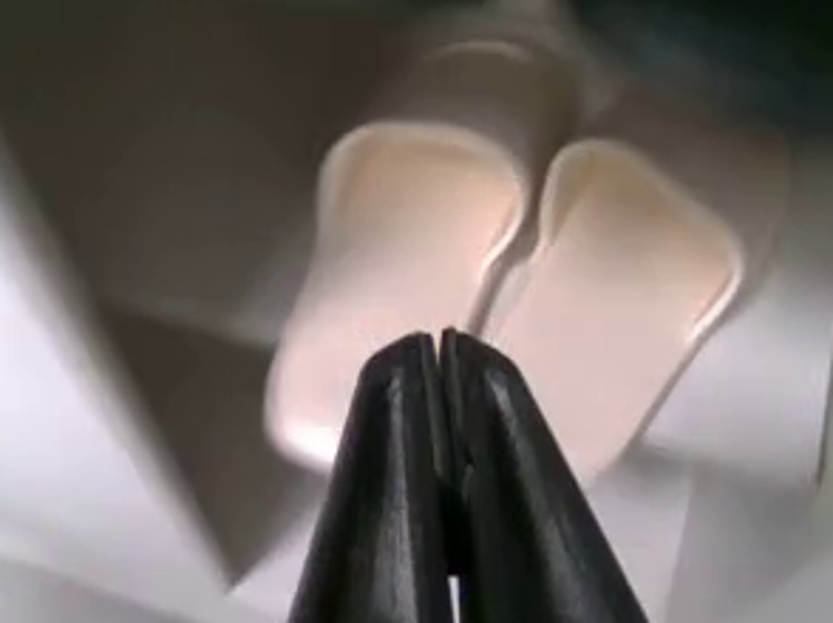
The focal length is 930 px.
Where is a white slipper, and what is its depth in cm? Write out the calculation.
Location: (429, 174)
Edge pixels: (318, 206), (488, 291)
Span in pixels = √((488 − 318)² + (291 − 206)²) = 190 px
Real span ≈ 8.6 cm
Depth = focal length × real span ÷ span in pixels = 930 × 8.6 ÷ 190 = 42.1 cm
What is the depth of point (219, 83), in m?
0.481
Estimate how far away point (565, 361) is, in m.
0.398
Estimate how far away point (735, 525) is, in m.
0.485
